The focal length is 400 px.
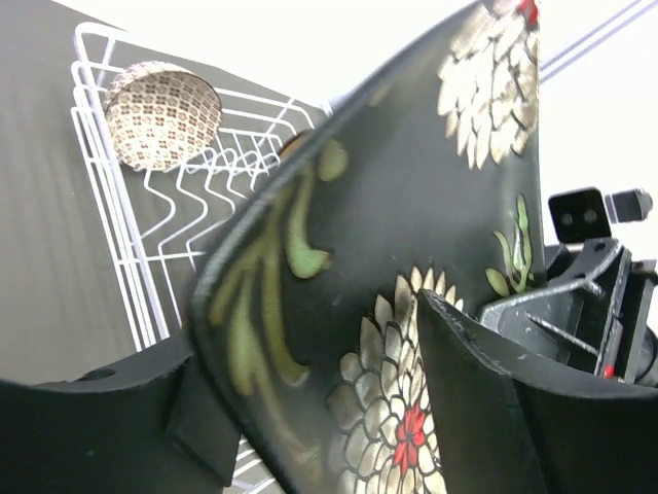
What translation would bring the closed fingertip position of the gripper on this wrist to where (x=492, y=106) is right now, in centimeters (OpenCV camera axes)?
(6.3, -7.6, 1.0)

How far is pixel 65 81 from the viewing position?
1.411 ft

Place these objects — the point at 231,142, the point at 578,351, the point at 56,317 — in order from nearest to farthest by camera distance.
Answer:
the point at 578,351
the point at 56,317
the point at 231,142

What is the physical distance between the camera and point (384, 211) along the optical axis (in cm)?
12.4

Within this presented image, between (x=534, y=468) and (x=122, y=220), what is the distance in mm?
423

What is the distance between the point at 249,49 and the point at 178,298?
15.70 inches

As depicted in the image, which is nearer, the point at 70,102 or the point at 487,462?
the point at 487,462

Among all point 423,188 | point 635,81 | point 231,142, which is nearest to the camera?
point 423,188

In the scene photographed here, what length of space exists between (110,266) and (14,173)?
0.115m

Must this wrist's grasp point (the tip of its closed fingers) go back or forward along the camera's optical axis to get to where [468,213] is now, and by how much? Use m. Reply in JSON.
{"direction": "forward", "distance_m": 0.022}

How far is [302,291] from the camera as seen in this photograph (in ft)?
0.333

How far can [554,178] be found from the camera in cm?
78.2

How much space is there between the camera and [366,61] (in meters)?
0.673

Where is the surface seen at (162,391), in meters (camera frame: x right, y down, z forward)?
(-0.030, 0.026, 0.071)

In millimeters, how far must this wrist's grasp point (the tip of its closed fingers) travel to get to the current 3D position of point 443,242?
49

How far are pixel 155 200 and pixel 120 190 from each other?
144 millimetres

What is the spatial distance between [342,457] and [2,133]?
42.6 centimetres

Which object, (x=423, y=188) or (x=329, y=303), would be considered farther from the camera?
(x=423, y=188)

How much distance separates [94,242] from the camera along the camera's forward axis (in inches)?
14.99

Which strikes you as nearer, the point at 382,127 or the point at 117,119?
the point at 382,127

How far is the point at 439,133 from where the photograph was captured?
138 millimetres

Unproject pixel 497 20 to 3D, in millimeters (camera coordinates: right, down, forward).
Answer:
(57, -80, 140)

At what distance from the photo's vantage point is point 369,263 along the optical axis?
0.402 feet

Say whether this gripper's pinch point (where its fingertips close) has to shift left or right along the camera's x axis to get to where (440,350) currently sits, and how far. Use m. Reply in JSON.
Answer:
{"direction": "right", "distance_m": 0.030}

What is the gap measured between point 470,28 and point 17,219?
38.9 centimetres

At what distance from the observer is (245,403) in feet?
0.294

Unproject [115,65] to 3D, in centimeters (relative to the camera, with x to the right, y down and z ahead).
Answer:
(-26.6, -22.1, 48.3)
